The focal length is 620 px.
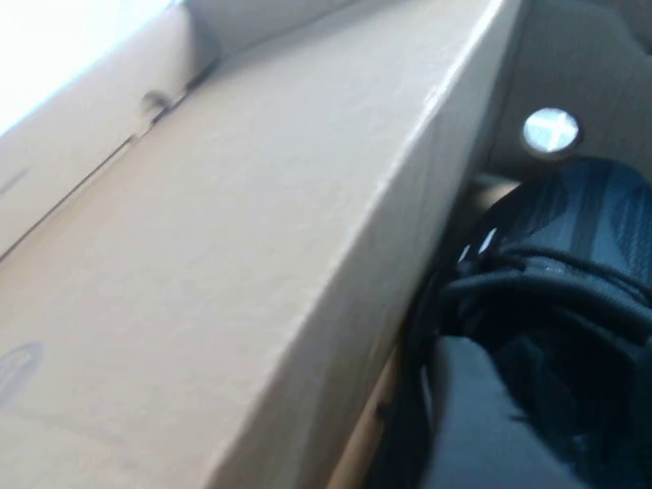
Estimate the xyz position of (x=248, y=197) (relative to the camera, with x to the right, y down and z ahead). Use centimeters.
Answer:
(-2.3, -1.9, 18.8)

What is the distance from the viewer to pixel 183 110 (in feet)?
1.062

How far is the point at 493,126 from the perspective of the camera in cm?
29.8

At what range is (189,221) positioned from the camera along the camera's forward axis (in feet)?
0.645

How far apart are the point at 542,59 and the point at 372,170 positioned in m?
0.157

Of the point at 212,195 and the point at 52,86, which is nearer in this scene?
the point at 212,195

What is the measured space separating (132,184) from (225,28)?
5.41 inches

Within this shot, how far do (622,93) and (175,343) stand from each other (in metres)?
0.233

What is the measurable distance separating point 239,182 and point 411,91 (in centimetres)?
6.1

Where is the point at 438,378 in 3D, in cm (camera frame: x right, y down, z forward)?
(1.8, 1.9, 9.5)

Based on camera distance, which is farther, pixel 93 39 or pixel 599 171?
pixel 93 39

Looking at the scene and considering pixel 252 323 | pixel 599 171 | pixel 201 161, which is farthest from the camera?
pixel 599 171

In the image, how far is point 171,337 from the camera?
14.6 cm

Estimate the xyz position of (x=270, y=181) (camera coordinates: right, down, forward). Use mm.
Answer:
(-16, -23, 188)

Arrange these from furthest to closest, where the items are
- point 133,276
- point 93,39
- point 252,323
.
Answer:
point 93,39, point 133,276, point 252,323

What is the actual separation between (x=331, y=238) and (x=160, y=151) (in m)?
0.160

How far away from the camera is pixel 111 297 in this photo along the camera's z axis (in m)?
0.181

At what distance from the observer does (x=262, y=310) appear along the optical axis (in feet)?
0.453

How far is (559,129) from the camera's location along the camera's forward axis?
0.301m

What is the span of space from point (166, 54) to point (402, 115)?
0.674 feet

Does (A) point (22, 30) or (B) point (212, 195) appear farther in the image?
(A) point (22, 30)

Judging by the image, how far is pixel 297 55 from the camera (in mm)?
288

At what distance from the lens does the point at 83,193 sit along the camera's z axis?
0.296 meters
